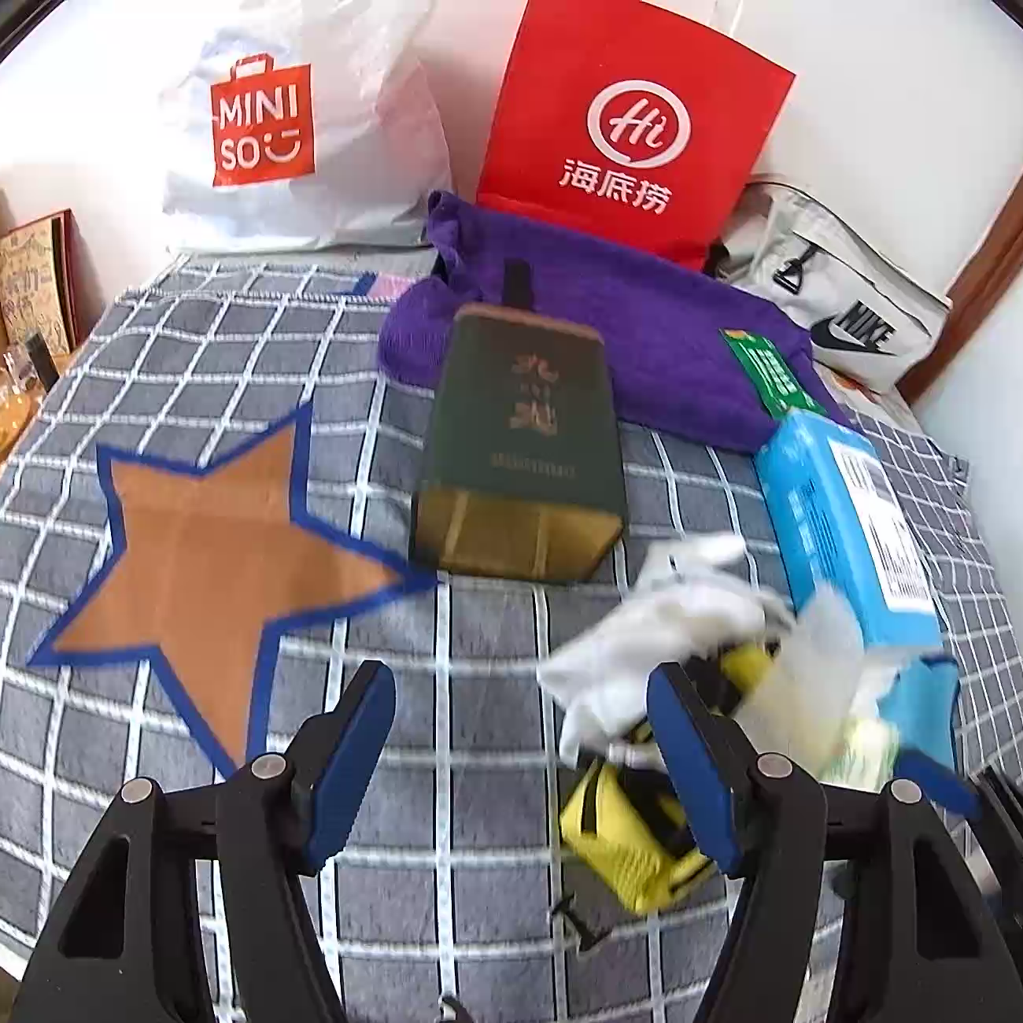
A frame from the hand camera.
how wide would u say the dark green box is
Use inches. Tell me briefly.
Maybe 3.0 in.
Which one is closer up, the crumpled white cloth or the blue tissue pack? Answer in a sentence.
The crumpled white cloth is closer to the camera.
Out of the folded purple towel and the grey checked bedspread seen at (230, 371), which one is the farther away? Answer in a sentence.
The folded purple towel is the more distant one.
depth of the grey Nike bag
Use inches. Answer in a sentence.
It's about 15.0 in away.
